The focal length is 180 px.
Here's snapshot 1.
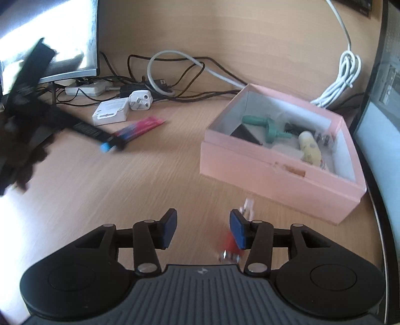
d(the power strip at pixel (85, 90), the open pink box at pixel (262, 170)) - 0.52 m.
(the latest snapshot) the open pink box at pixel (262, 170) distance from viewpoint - 0.19 m.
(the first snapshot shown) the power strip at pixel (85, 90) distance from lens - 0.43 m.
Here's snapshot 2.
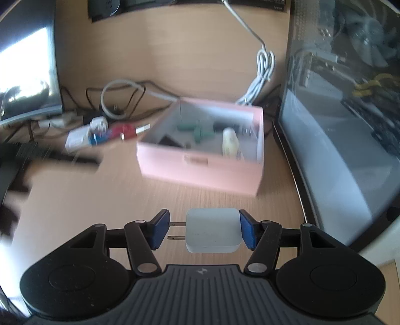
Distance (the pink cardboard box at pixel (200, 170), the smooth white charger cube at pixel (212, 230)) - 0.16 m.
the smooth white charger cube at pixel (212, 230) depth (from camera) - 0.12 m.
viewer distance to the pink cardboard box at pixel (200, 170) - 0.27 m.
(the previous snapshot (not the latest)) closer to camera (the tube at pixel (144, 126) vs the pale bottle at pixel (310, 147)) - The pale bottle.
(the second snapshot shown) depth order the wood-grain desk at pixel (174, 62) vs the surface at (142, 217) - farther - The wood-grain desk at pixel (174, 62).
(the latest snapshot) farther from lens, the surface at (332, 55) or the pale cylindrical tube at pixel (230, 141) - The pale cylindrical tube at pixel (230, 141).
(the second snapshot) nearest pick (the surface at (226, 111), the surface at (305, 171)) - The surface at (305, 171).
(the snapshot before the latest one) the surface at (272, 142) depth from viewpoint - 0.29 m.
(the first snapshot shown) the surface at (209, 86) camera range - 0.41 m.
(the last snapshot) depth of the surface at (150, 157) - 0.29 m.
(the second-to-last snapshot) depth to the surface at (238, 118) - 0.31 m.
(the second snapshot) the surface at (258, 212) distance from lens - 0.27 m.
